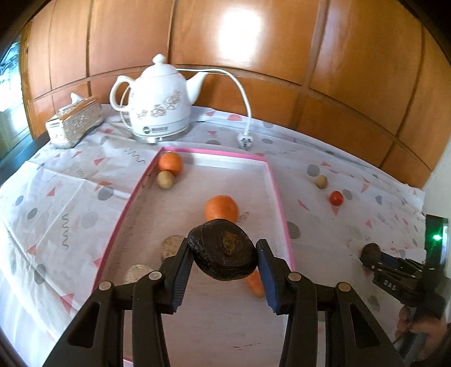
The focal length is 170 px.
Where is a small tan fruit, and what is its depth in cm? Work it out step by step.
Pixel: (165, 179)
Endpoints: (165, 170), (165, 189)
Size in pixels = 189 - 170 = 19 px
True size ≈ 2.6 cm
Depth = focal length · true size / size in pixels = 170 · 2.6 / 19 = 23.3 cm
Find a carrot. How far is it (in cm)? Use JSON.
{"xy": [255, 284], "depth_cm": 14.8}
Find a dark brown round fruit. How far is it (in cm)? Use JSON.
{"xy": [223, 250], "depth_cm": 10.0}
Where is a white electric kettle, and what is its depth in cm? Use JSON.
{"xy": [158, 104], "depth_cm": 29.0}
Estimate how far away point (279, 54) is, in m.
0.31
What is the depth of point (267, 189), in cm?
27.0
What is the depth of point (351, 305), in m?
0.05
